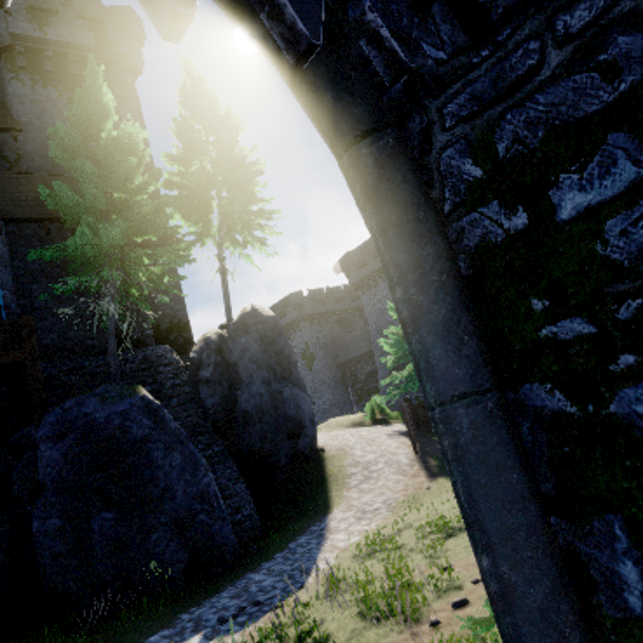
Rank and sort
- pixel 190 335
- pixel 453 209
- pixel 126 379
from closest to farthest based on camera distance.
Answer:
pixel 453 209
pixel 126 379
pixel 190 335

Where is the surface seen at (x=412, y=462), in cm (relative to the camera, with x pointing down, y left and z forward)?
(544, -362, 2224)

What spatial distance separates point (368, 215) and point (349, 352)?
56592 millimetres

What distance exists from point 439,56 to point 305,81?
0.73 m

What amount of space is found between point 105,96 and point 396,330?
56.8ft

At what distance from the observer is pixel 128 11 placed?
30457 millimetres

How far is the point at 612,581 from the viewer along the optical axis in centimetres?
241

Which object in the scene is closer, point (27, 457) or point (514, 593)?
point (514, 593)

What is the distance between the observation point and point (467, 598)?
913cm

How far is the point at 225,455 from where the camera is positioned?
22.5 meters

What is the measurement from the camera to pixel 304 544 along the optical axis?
1767cm

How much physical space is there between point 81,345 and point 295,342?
40.7 meters

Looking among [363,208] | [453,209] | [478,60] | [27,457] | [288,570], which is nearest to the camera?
[478,60]

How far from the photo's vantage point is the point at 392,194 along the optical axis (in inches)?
113

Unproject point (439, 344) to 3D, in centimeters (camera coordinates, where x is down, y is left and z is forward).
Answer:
(10, -60, 276)

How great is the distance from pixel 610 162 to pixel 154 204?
20.6 m

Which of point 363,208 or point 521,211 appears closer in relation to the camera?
point 521,211

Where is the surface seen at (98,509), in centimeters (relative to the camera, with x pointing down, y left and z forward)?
(533, 637, 1704)

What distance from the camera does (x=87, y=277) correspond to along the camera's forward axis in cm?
1946

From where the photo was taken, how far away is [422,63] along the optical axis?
2.67 m

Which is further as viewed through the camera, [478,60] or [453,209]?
[453,209]

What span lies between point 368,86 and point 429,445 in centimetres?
2335

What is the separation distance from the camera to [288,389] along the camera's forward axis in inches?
941
